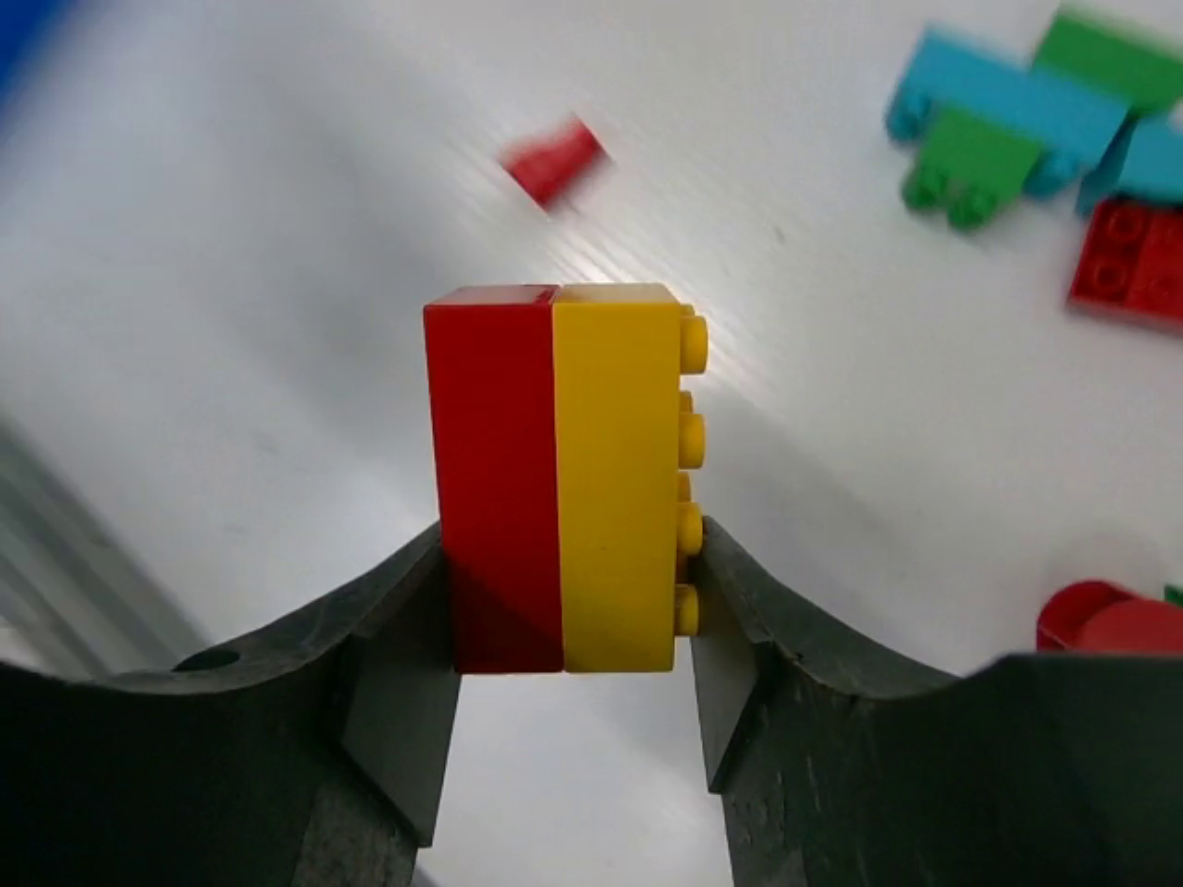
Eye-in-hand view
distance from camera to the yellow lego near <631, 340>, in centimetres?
9.9 centimetres
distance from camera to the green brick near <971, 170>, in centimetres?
21.8 centimetres
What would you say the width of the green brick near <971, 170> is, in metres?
0.032 metres
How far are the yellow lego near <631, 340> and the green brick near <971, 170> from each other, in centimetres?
17.4 centimetres
